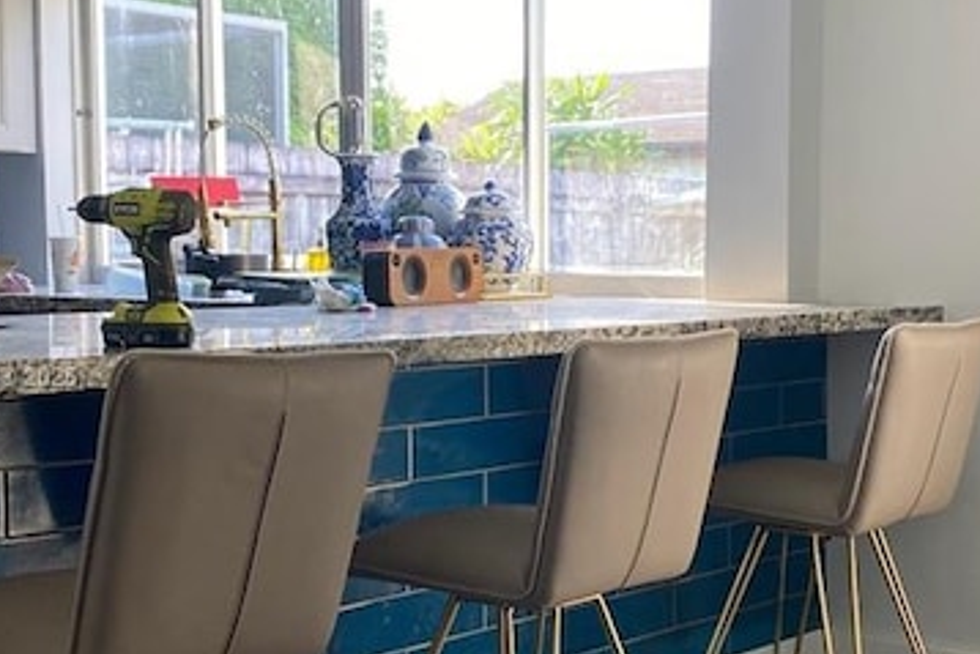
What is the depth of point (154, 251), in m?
2.44
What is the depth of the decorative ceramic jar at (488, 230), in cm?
387.5
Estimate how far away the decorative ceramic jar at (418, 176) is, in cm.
376.4
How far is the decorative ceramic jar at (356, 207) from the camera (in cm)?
378.7
